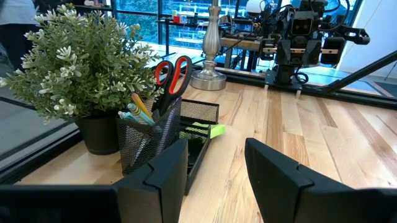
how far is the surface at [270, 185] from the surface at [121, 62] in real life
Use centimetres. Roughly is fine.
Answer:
Roughly 23 centimeters.
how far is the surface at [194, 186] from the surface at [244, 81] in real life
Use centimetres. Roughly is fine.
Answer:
Roughly 53 centimeters.
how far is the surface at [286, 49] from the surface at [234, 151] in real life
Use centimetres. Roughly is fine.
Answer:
Roughly 30 centimeters.
